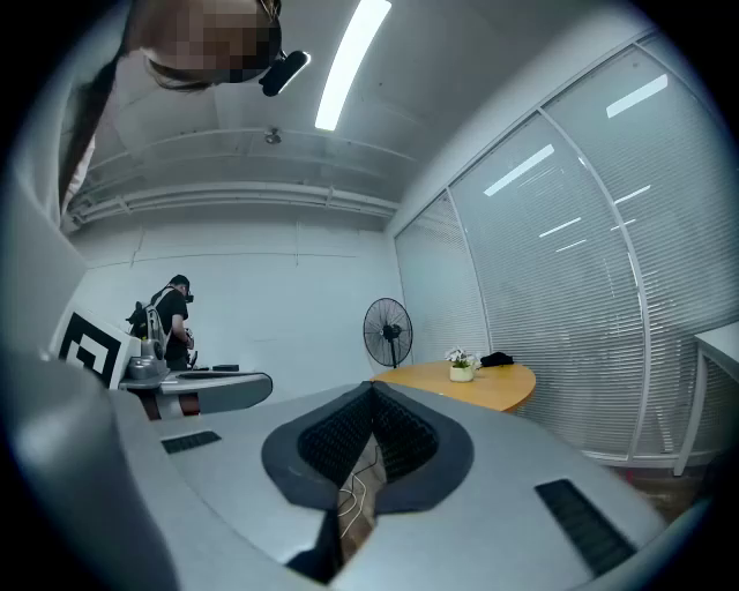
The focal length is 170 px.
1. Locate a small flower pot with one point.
<462, 366>
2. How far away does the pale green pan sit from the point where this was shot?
Not in the image.
